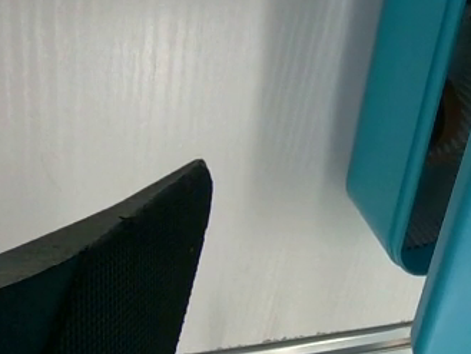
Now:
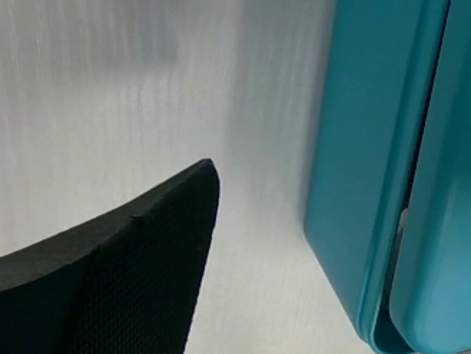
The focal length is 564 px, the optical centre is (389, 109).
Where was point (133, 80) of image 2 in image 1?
[229, 49]
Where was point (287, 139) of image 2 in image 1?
[329, 106]
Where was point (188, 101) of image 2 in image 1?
[264, 68]
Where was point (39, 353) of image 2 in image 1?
on the gripper
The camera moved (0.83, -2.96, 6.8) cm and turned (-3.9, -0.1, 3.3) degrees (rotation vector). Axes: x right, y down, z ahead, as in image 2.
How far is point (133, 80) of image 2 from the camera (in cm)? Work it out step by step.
Same point in image 1: (229, 49)
Lens distortion: small
With the camera's turn undone = (229, 49) rotated by (3.9, 0.1, -3.3) degrees = (224, 19)
Parallax in x = 224 − 133 = 91 px
Pixels from centre = 224 − 389 = -165 px
Depth = (focal length × move right − pixels from centre × move ahead) / parallax = (564 × 0.83 − (-165) × 6.8) / 91 = (468.12 − (-1122)) / 91 = 1590.12 / 91 = 17.5 cm
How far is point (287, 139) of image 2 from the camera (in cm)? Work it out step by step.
Same point in image 1: (329, 106)
Lens distortion: small
With the camera's turn undone = (329, 106) rotated by (3.9, 0.1, -3.3) degrees = (329, 71)
Parallax in y = 71 − 139 = -68 px
Pixels from centre = 71 − 109 = -38 px
Depth = (focal length × move down − pixels from centre × move ahead) / parallax = (564 × (-2.96) − (-38) × 6.8) / (-68) = (-1669.44 − (-258.4)) / (-68) = -1411.04 / (-68) = 20.8 cm
